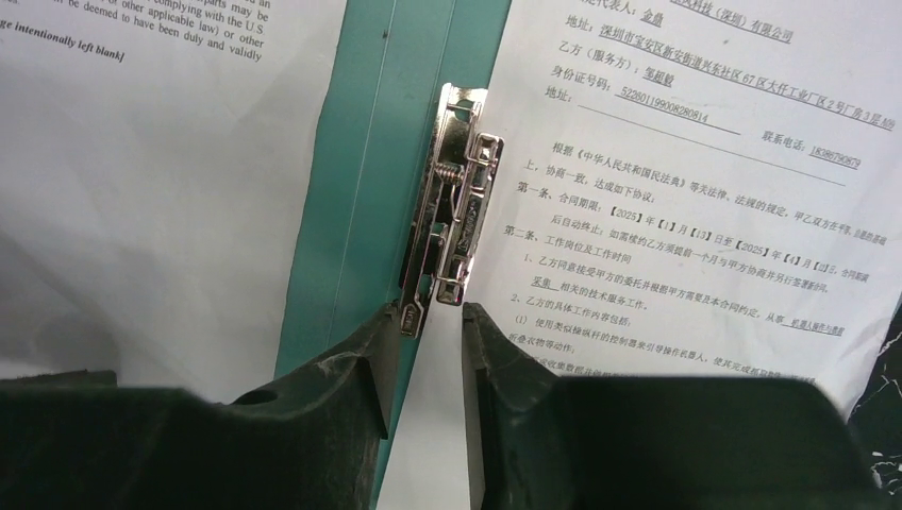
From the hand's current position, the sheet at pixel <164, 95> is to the left.
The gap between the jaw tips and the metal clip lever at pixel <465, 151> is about 6.8 centimeters.
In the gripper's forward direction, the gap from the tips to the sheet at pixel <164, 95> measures 7.4 centimeters.
